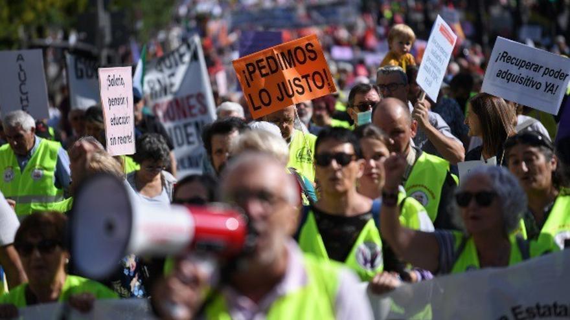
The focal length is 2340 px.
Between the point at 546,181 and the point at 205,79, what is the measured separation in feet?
46.3

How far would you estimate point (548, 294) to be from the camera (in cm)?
944

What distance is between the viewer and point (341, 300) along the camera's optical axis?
22.9 ft

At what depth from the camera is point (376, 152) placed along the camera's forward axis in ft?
35.8

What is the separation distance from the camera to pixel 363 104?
15609 mm

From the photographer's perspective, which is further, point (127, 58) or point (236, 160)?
point (127, 58)

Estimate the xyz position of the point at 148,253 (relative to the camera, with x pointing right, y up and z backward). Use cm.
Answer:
(-34, -23, -577)

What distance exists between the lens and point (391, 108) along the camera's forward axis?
489 inches

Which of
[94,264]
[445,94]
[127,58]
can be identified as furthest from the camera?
[127,58]

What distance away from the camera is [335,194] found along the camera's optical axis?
9761 mm

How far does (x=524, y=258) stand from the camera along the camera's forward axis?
9.36m

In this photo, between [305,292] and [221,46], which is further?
[221,46]

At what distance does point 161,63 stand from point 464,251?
53.3ft

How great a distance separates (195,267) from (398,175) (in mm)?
3075

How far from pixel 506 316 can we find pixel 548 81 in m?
6.91

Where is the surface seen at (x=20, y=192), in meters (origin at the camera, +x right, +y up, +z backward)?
(-2.03, -0.25, -17.96)

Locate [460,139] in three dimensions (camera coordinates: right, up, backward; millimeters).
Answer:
(1394, 165, -18625)

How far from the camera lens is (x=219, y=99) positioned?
2663cm

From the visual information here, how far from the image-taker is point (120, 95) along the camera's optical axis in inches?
702

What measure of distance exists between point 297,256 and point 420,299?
8.90 ft

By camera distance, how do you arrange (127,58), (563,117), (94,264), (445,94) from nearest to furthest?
(94,264) < (563,117) < (445,94) < (127,58)

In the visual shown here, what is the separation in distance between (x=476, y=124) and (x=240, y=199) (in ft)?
26.0

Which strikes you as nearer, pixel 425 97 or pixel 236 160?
pixel 236 160
